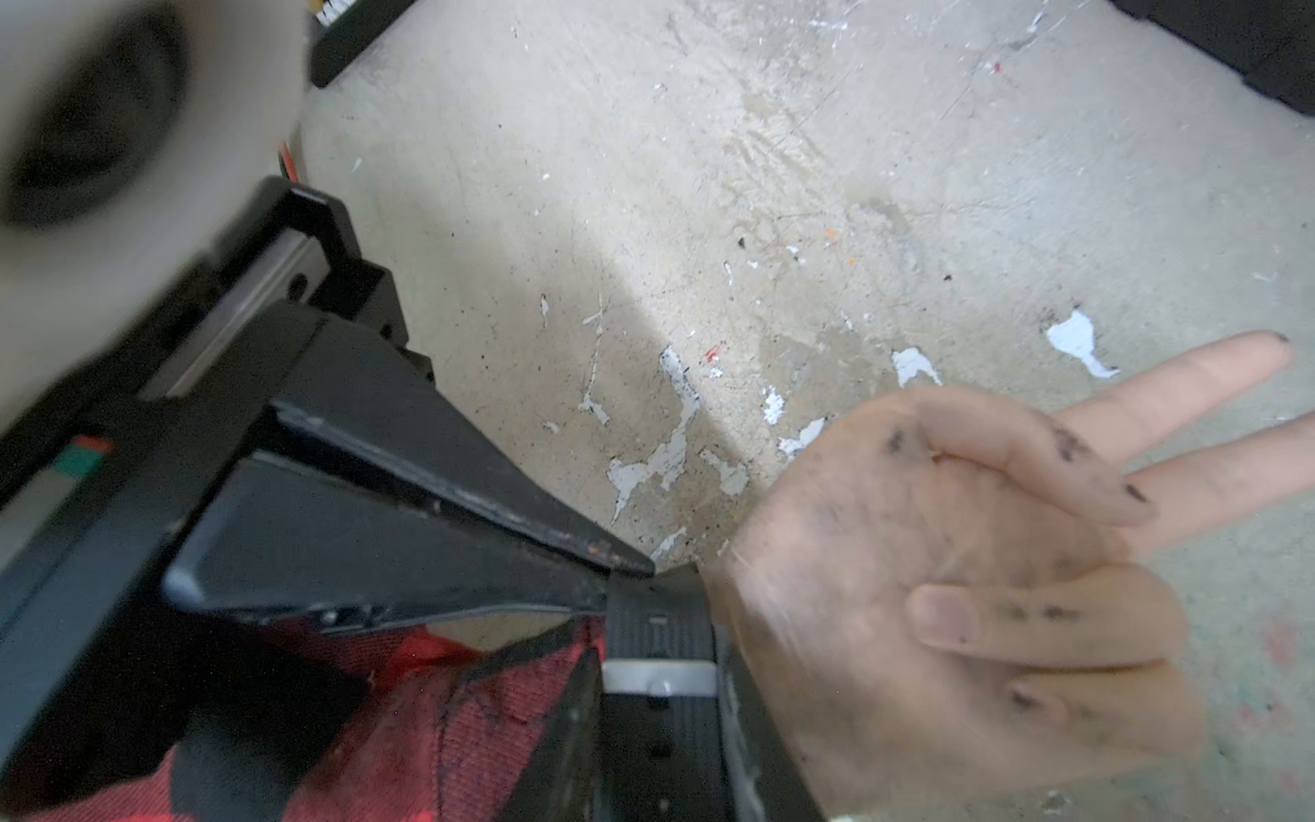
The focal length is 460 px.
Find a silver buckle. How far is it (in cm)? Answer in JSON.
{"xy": [659, 674], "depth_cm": 8.7}
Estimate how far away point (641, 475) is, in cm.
20.1
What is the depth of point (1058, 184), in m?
0.22
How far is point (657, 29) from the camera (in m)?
0.26
